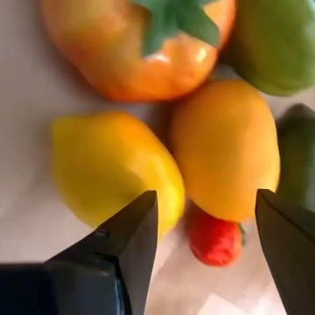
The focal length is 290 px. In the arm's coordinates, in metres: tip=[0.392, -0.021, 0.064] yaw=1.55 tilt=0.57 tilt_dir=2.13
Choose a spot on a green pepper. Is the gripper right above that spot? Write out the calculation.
Green pepper: at (295, 39)
Going straight down, the gripper lands at: (175, 196)
Error right in the image ≈ 0.046 m
Error up in the image ≈ 0.070 m
Image right, in the arm's axes = (cos(yaw), sin(yaw)) = (cos(1.55), sin(1.55)) = (0.021, 1.000)
Image up, in the arm's axes = (-sin(yaw), cos(yaw)) = (-1.000, 0.021)
Move = error right · image right + error up · image up = 0.046 · (0.021, 1.000) + 0.070 · (-1.000, 0.021) = (-0.069, 0.047) m
Target = tip + move = (0.392, -0.021) + (-0.069, 0.047) = (0.323, 0.026) m
Distance to move = √((-0.069)² + 0.047²) = 0.083 m
Lined up (within 0.02 m)? 0.083 ≥ 0.02, so no
